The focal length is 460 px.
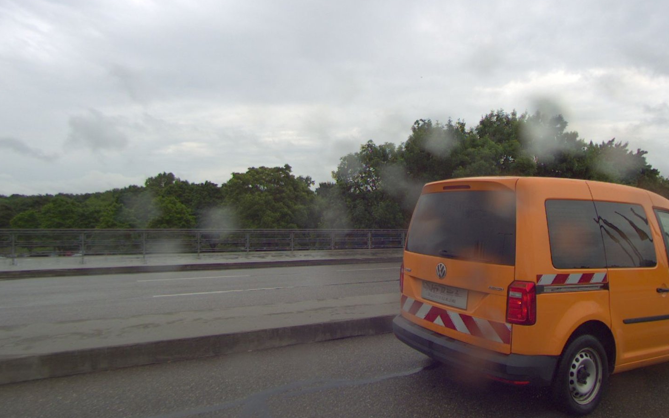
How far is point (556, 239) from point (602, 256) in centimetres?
38

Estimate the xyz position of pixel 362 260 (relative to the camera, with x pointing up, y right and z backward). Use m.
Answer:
(-0.31, 0.18, -2.86)

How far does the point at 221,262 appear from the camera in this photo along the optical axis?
1685 centimetres

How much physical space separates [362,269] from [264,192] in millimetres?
60908

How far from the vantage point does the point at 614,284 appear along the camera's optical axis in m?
3.56

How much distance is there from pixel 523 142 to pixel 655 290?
2847 cm

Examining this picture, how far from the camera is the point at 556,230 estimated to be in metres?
3.44

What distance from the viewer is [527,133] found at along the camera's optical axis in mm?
29974

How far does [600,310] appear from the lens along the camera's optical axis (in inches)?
136

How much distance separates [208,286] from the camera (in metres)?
10.3

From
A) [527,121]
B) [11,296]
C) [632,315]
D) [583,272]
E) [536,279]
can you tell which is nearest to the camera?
[536,279]

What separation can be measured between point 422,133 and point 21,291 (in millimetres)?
22088

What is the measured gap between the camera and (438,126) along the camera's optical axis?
28833mm

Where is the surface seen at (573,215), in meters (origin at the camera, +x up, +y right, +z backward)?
(-0.05, 1.87, -3.49)

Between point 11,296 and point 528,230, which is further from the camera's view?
point 11,296

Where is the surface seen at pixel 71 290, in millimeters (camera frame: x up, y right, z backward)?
(-1679, -5627, -10029)

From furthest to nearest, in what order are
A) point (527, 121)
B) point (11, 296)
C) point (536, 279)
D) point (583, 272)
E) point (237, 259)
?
1. point (527, 121)
2. point (237, 259)
3. point (11, 296)
4. point (583, 272)
5. point (536, 279)

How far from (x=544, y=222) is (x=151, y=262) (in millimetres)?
14790

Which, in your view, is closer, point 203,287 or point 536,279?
point 536,279

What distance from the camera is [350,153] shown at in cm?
2939

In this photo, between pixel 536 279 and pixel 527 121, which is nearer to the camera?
pixel 536 279

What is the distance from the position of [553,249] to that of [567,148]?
30.5m

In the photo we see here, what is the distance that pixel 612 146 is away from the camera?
210 ft
